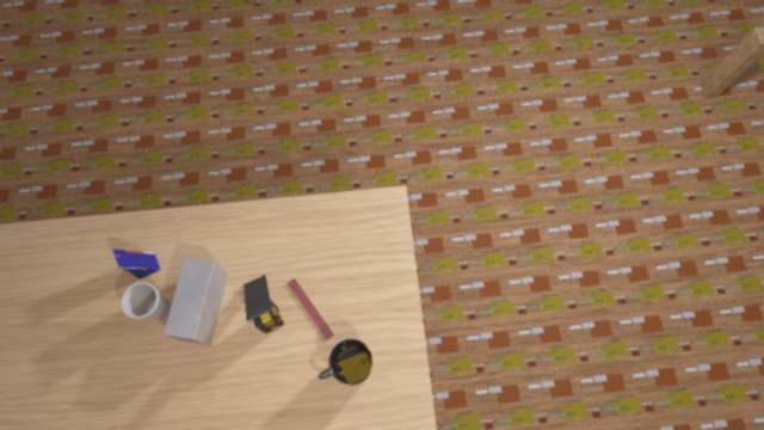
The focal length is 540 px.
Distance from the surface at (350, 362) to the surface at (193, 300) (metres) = 0.362
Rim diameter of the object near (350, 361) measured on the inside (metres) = 0.085
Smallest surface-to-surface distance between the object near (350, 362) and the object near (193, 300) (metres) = 0.260
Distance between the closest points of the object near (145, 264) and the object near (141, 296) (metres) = 0.049
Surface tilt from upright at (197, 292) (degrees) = 90
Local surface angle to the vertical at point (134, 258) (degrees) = 25
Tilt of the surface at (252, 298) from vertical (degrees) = 37
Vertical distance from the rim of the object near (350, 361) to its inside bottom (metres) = 0.119
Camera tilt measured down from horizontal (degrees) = 70
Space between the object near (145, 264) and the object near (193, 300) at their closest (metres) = 0.093
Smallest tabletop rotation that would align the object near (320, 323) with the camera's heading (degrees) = 36
